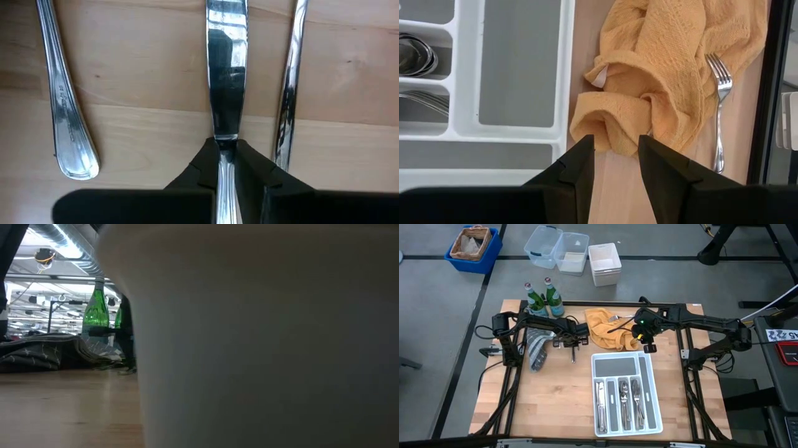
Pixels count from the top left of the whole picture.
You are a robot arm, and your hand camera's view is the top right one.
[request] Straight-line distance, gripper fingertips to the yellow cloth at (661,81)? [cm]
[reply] approximately 12.9 cm
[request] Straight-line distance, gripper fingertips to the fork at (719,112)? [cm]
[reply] approximately 28.0 cm
